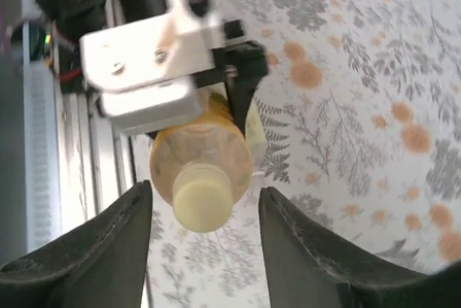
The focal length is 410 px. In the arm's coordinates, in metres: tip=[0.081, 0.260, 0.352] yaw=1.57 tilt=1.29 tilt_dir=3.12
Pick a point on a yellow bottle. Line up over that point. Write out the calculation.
Yellow bottle: at (202, 163)
Going straight down, the gripper lands at: (198, 225)
Gap right in the picture ≈ 0.001 m
Gap up in the picture ≈ 0.030 m
Picture right, in the arm's axes = (cos(yaw), sin(yaw)) = (cos(1.57), sin(1.57)) = (0.001, 1.000)
Picture up, in the arm's axes = (-sin(yaw), cos(yaw)) = (-1.000, 0.001)
Move = gap right * picture right + gap up * picture up = 0.001 * (0.001, 1.000) + 0.030 * (-1.000, 0.001) = (-0.030, 0.001) m
Goal = tip + move = (0.081, 0.260) + (-0.030, 0.001) = (0.051, 0.261) m
Distance to move = sqrt((-0.030)^2 + 0.001^2) = 0.030 m
Already lined up (within 0.02 m)? 0.030 >= 0.02, so no
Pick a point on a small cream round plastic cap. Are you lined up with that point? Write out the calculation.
Small cream round plastic cap: at (202, 186)
Going straight down, the gripper lands at: (198, 225)
Gap right in the picture ≈ 0.001 m
Gap up in the picture ≈ 0.016 m
Picture right, in the arm's axes = (cos(yaw), sin(yaw)) = (cos(1.57), sin(1.57)) = (0.001, 1.000)
Picture up, in the arm's axes = (-sin(yaw), cos(yaw)) = (-1.000, 0.001)
Move = gap right * picture right + gap up * picture up = 0.001 * (0.001, 1.000) + 0.016 * (-1.000, 0.001) = (-0.016, 0.001) m
Goal = tip + move = (0.081, 0.260) + (-0.016, 0.001) = (0.065, 0.261) m
Distance to move = sqrt((-0.016)^2 + 0.001^2) = 0.016 m
Lined up (within 0.02 m)? 0.016 < 0.02, so yes
